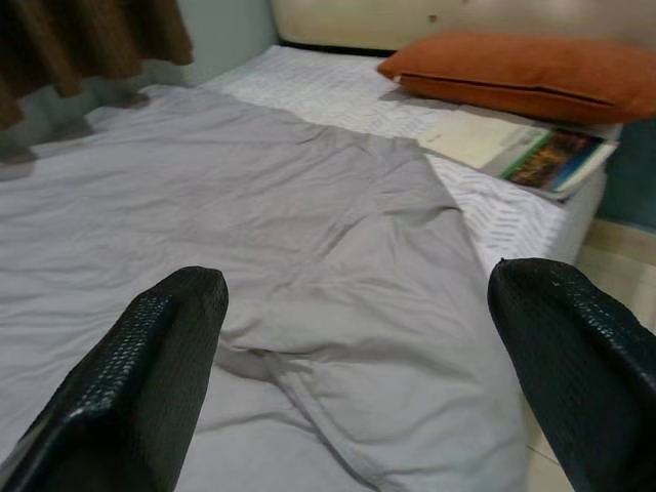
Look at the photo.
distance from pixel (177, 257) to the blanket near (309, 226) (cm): 18.0
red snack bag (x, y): Not in the image.
